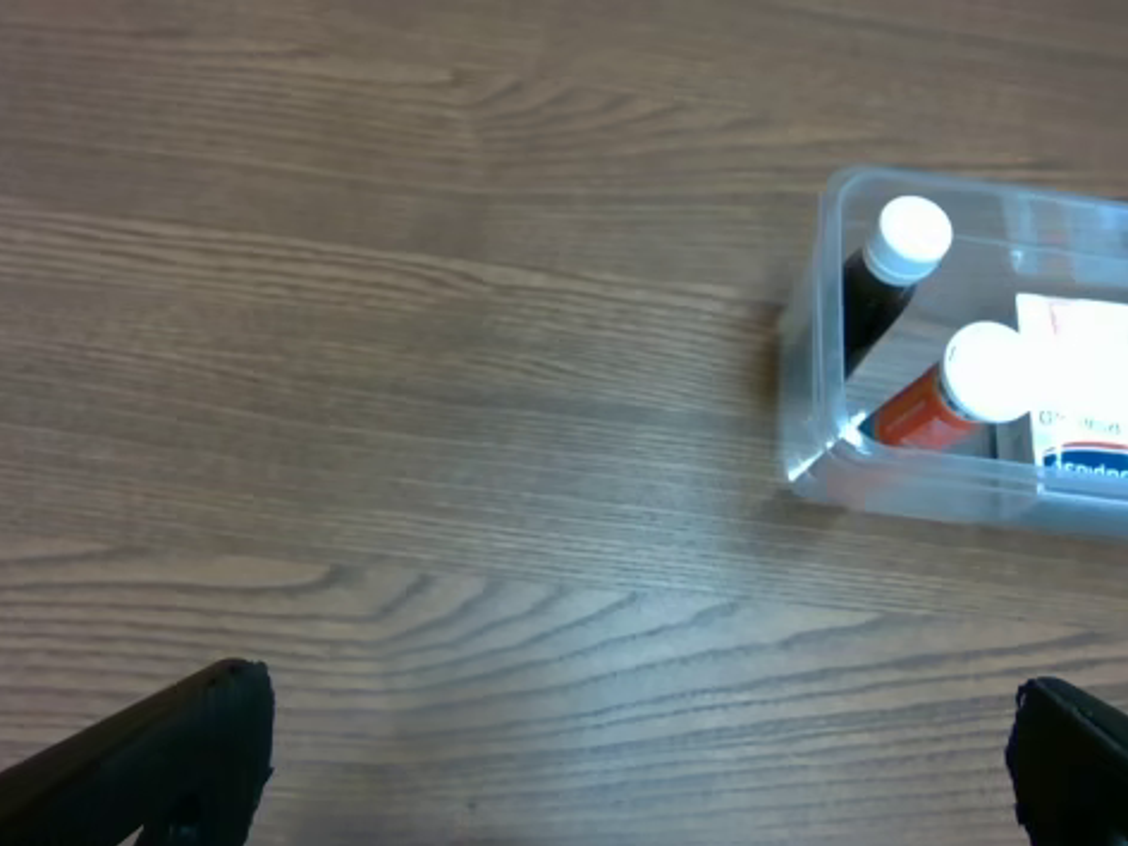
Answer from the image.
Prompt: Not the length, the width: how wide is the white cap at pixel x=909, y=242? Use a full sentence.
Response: For the white cap at pixel x=909, y=242, the width is 0.027m.

